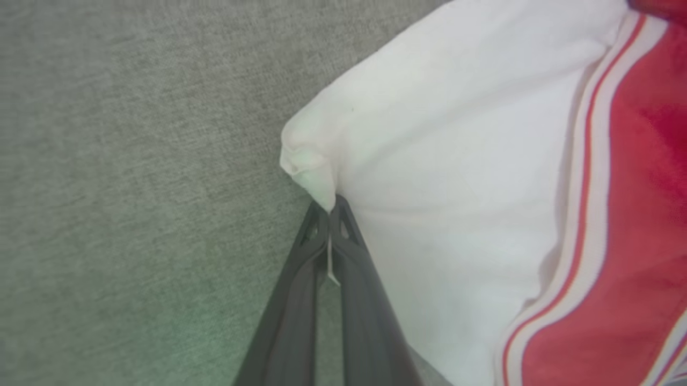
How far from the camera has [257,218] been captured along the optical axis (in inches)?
3.48

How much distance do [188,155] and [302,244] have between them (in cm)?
4.7

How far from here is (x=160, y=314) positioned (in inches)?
3.36

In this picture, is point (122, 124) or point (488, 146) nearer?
point (122, 124)

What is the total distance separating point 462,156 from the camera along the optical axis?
10.2 centimetres

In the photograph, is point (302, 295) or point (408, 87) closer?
point (302, 295)

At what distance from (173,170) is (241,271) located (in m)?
0.040

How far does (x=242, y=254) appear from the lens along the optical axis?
0.088 metres

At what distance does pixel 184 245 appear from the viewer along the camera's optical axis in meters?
0.086

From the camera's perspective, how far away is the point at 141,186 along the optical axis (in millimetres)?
83

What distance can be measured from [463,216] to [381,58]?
67mm

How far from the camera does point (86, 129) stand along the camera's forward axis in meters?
0.081

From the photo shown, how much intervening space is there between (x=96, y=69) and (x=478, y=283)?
15.6 cm

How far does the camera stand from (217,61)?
8.6 centimetres

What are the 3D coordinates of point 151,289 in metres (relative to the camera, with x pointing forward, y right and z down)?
(0.085, -0.062, 0.034)

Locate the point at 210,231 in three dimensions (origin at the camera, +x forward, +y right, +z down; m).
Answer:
(0.087, -0.043, 0.015)

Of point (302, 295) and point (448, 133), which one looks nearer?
point (302, 295)

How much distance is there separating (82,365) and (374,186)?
11.8cm

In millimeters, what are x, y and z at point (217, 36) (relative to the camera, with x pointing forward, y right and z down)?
(85, -41, -50)

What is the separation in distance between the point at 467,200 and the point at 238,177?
85 millimetres

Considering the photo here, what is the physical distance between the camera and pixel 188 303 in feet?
0.284
